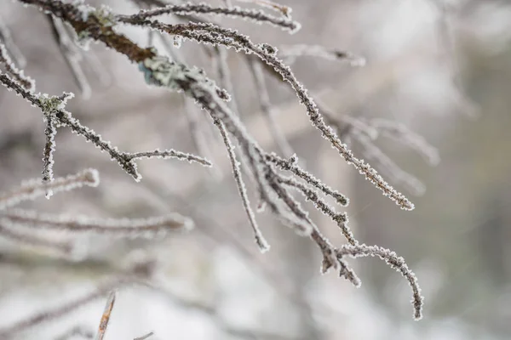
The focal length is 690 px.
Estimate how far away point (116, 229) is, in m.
0.364
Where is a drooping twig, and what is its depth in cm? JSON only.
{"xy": [287, 76], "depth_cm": 31.8}
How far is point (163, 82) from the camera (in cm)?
30.8
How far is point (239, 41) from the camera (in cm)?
31.7
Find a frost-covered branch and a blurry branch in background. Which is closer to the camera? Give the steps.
Frost-covered branch: pixel (242, 188), depth ≈ 32.0 cm
Blurry branch in background: pixel (318, 53), depth ≈ 48.4 cm
Depths: 32.0 < 48.4
Closer to the camera: frost-covered branch
